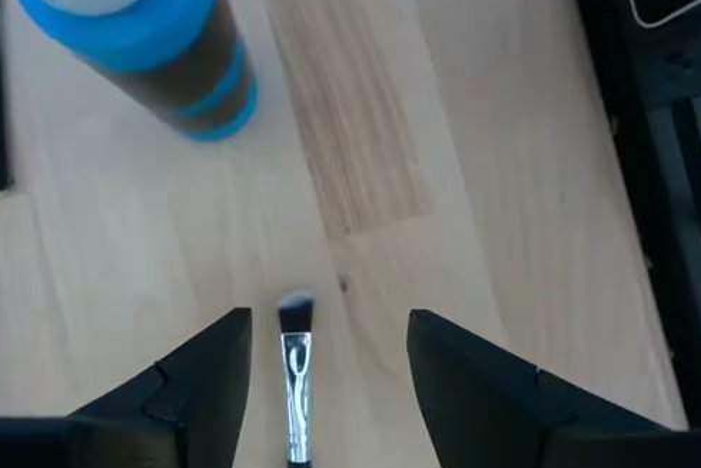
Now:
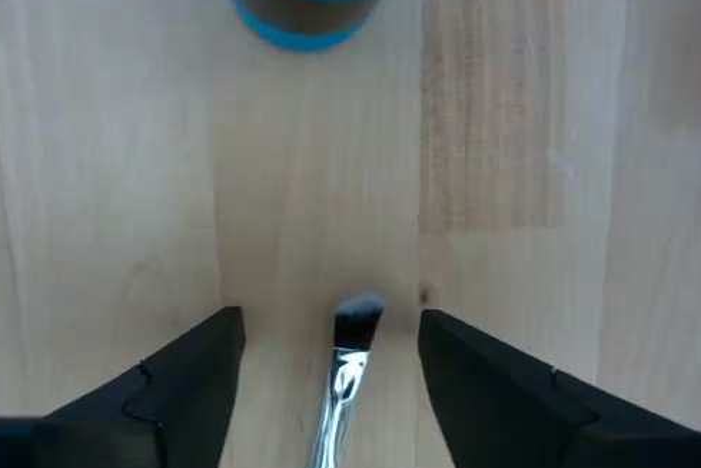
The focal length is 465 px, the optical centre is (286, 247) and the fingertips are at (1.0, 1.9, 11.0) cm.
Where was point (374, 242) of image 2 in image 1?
[297, 255]
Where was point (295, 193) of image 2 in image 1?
[236, 236]
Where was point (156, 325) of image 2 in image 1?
[162, 342]
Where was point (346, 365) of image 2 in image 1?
[296, 346]
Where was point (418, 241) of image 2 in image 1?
[328, 246]
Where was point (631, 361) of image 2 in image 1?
[526, 314]
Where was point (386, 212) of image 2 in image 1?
[301, 231]
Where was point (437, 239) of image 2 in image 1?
[342, 242]
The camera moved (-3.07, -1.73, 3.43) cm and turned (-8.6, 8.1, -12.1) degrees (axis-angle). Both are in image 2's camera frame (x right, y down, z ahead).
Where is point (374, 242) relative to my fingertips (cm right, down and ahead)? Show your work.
In image 1: (297, 255)
Lens distortion: small
With the camera's turn undone = (297, 255) rotated by (8.6, -8.1, 12.1) degrees = (237, 180)
Disparity in x = 237 - 374 = -137 px
Pixels from centre = 237 - 286 = -49 px
Depth = (focal length * move right - pixels from centre * move ahead) / disparity = (465 * (-3.07) - (-49) * 3.43) / (-137) = (-1427.55 - (-168.07)) / (-137) = -1259.48 / (-137) = 9.2 cm
Right of the camera = (x - centre x) * depth / focal length = (374 - 286) * 9.2 / 465 = 1.7 cm
Down from the camera = (y - centre y) * depth / focal length = (242 - 247) * 9.2 / 465 = -0.1 cm
Offset = (right, down, depth) - fingertips = (1.7, -0.1, 9.2) - (1.0, 1.9, 11.0) = (0.7, -2.0, -1.8) cm
If I closed now, would that point be between the fingertips? no
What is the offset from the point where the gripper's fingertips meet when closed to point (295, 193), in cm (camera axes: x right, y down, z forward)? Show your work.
In image 1: (236, 236)
Lens distortion: small
With the camera's turn undone = (236, 236) rotated by (8.6, -8.1, 12.1) degrees = (178, 147)
Disparity in x = 178 - 295 = -117 px
Pixels from centre = 178 - 286 = -108 px
Depth = (focal length * move right - pixels from centre * move ahead) / disparity = (465 * (-3.07) - (-108) * 3.43) / (-117) = (-1427.55 - (-370.44)) / (-117) = -1057.11 / (-117) = 9.0 cm
Right of the camera = (x - centre x) * depth / focal length = (295 - 286) * 9.0 / 465 = 0.2 cm
Down from the camera = (y - centre y) * depth / focal length = (193 - 247) * 9.0 / 465 = -1.0 cm
Offset = (right, down, depth) - fingertips = (0.2, -1.0, 9.0) - (1.0, 1.9, 11.0) = (-0.8, -2.9, -2.0) cm
If I closed now, would that point be between the fingertips? no
